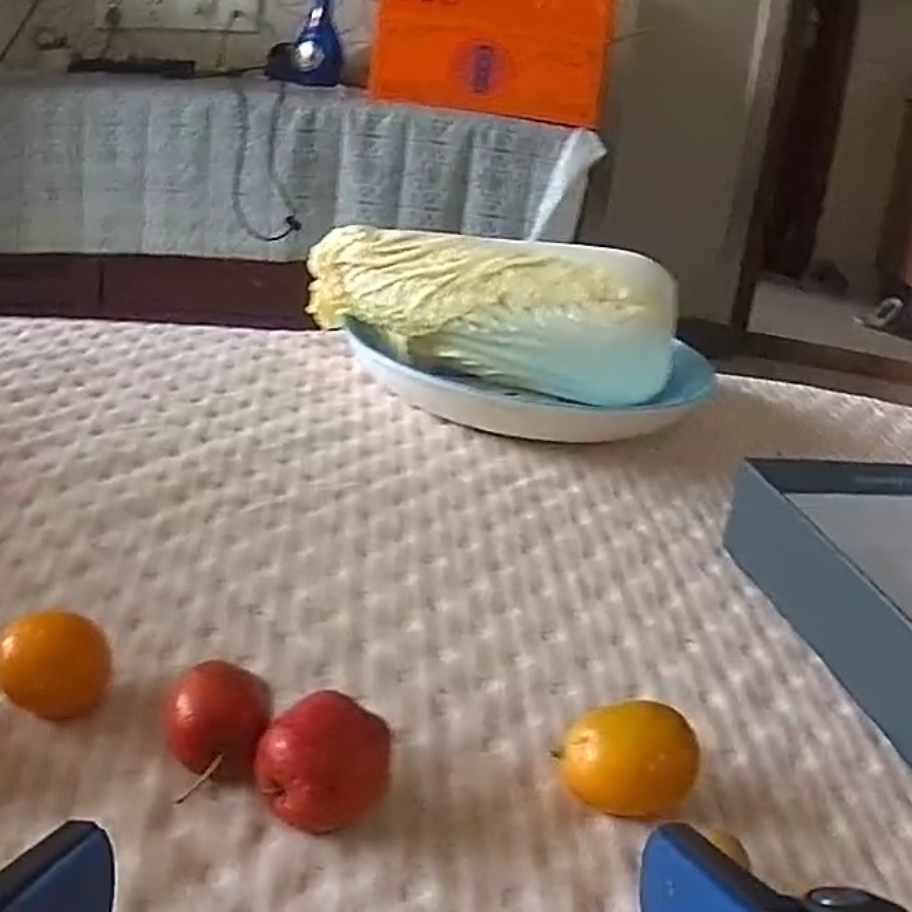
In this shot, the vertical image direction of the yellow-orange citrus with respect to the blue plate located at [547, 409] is down.
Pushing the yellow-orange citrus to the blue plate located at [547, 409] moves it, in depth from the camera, farther
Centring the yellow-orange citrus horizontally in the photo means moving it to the left.
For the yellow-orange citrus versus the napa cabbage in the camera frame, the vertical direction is down.
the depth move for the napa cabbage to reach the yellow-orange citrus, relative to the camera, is closer
